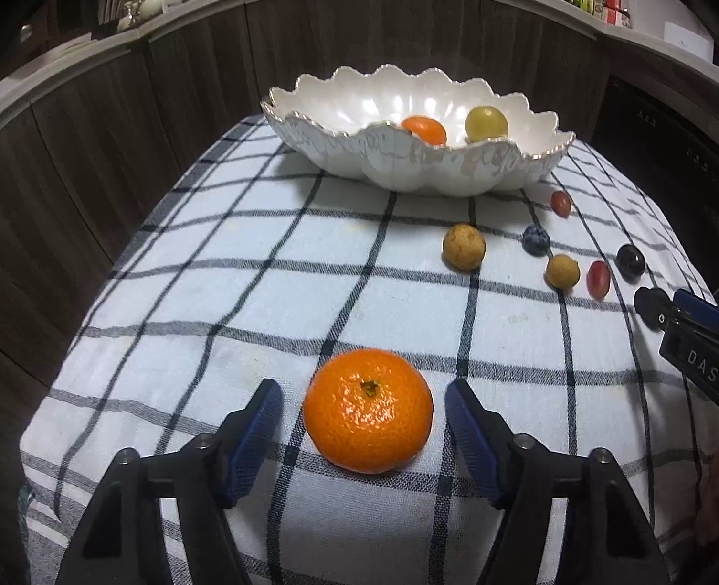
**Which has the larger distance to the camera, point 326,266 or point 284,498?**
Between point 326,266 and point 284,498, the greater distance from the camera belongs to point 326,266.

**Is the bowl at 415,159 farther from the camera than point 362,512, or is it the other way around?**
Between the bowl at 415,159 and point 362,512, the object deeper in the scene is the bowl at 415,159.

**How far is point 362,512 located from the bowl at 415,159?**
The distance of point 362,512 from the bowl at 415,159 is about 17.4cm.

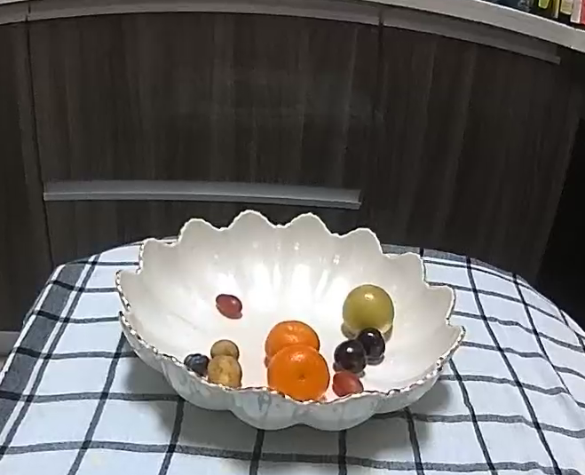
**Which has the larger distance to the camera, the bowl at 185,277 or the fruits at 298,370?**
Between the bowl at 185,277 and the fruits at 298,370, the greater distance from the camera belongs to the bowl.

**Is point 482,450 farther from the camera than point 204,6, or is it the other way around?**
Between point 482,450 and point 204,6, the object deeper in the scene is point 204,6.

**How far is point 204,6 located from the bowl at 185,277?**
The distance of point 204,6 from the bowl at 185,277 is about 53.2cm.

